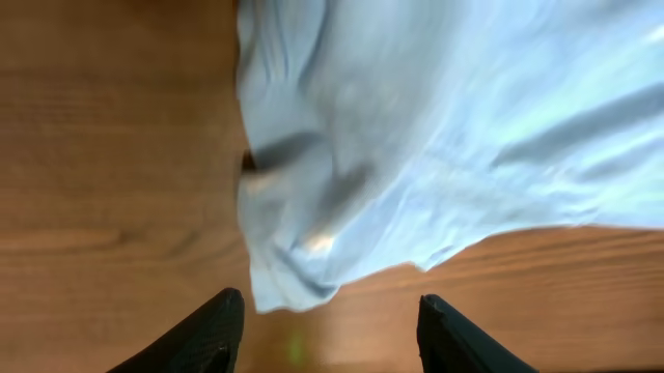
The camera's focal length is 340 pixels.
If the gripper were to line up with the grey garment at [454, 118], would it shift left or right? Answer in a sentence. The lateral correction needed for the grey garment at [454, 118] is to the right.
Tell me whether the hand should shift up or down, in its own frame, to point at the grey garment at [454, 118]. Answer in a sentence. In the gripper's frame, pointing straight at the grey garment at [454, 118] requires the gripper to move up.
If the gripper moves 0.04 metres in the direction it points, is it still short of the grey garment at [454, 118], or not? Yes.
